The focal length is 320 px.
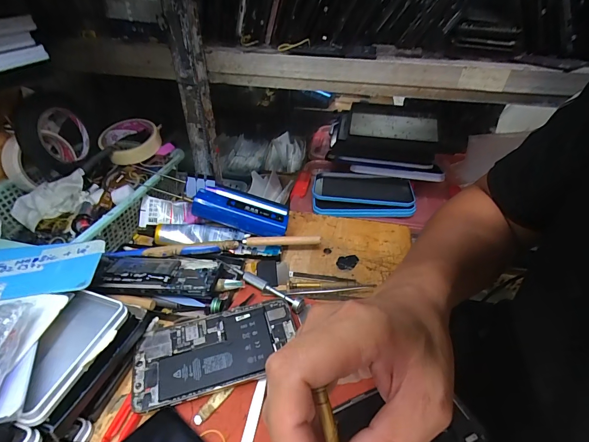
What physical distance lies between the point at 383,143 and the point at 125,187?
452mm

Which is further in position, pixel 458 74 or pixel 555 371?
pixel 458 74

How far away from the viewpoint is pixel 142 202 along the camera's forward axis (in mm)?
449

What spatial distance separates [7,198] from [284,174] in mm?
484

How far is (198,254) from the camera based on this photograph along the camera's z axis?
41.7 cm

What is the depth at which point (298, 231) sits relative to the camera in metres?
0.482

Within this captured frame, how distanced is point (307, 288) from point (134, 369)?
196mm

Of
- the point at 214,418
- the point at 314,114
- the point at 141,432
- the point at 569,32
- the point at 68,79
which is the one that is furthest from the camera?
the point at 314,114

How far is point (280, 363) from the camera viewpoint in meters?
0.135

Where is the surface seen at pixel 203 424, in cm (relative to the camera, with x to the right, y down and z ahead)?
(-7.7, 17.3, 27.5)

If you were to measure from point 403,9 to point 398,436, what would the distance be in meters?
0.432

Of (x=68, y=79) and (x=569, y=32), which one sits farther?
(x=68, y=79)

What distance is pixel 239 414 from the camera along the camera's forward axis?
0.930ft

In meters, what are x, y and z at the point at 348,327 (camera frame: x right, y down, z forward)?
(0.025, 0.049, 0.148)

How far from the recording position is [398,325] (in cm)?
16.2

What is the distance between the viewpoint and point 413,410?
15.2 cm

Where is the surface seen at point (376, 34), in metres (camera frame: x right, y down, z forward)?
(0.103, -0.233, 0.406)

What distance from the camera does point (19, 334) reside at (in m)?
0.231

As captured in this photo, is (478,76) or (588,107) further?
(478,76)

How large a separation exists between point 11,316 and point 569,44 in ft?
1.903

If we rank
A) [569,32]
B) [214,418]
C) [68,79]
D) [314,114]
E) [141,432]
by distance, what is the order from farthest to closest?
[314,114]
[68,79]
[569,32]
[214,418]
[141,432]

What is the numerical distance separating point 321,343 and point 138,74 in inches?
16.87

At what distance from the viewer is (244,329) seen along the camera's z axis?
0.330 m
